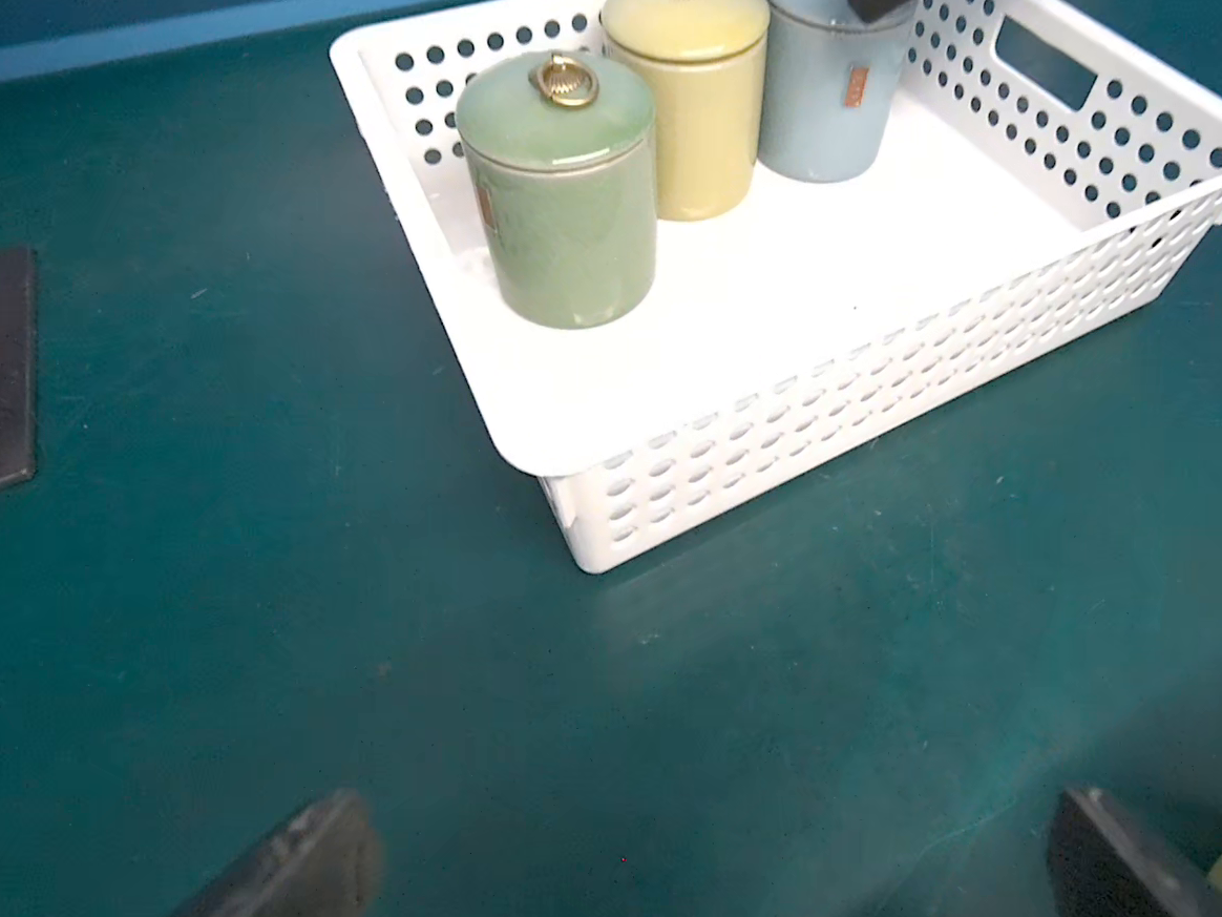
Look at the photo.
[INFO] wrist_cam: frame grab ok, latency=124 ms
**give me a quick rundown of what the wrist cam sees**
A white perforated plastic basket sits on a dark green-teal surface, holding three lidded ceramic-looking canisters in green, yellow and light blue. Two dark, blurry gripper fingers show at the bottom edge, and part of a dark flat object is visible at the left edge.

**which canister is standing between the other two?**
The yellow one.

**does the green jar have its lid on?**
Yes, lid's on.

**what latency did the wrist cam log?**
124 ms

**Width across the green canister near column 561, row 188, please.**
7.0 cm.

